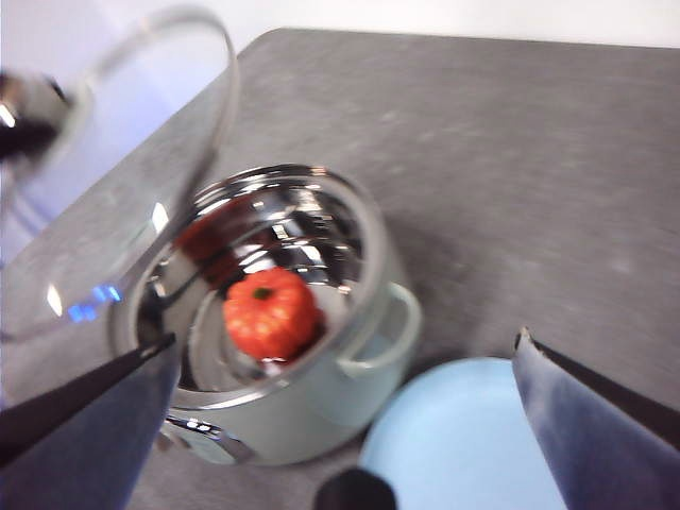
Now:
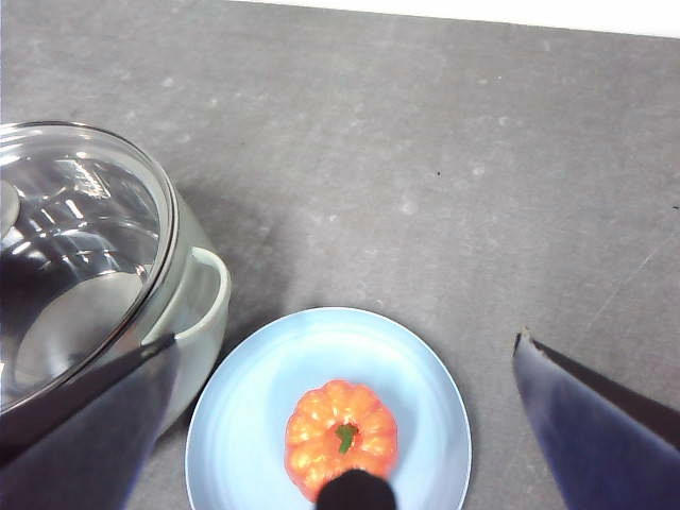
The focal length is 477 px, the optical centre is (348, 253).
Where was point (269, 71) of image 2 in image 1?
[485, 107]
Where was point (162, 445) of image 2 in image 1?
[339, 452]
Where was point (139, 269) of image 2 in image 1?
[344, 289]
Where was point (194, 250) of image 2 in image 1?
[392, 284]
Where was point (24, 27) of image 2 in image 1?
[279, 63]
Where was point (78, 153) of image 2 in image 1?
[310, 185]
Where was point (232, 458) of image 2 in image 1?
[399, 484]
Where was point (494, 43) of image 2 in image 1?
out of view
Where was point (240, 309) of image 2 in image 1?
[426, 342]
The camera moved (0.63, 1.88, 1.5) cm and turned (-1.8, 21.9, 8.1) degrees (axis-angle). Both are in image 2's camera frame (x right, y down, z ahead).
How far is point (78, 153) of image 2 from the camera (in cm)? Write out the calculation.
Match in image 1: (310, 185)
Lens distortion: small
Without the rotation = (310, 185) rotated by (1.8, -21.9, -8.1) degrees = (98, 181)
Parallax in y = 181 - 153 = 28 px
Pixels from centre = 181 - 253 = -72 px
Depth = (focal length * move down - pixels from centre * move ahead) / parallax = (477 * 1.88 - (-72) * 1.5) / 28 = (896.76 - (-108)) / 28 = 1004.76 / 28 = 35.9 cm
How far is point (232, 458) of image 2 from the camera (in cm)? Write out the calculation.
Match in image 1: (399, 484)
Lens distortion: small
Without the rotation = (399, 484) rotated by (1.8, -21.9, -8.1) degrees = (246, 474)
Parallax in y = 474 - 458 = 16 px
Pixels from centre = 474 - 253 = 221 px
Depth = (focal length * move down - pixels from centre * move ahead) / parallax = (477 * 1.88 - 221 * 1.5) / 16 = (896.76 - 331.5) / 16 = 565.26 / 16 = 35.3 cm
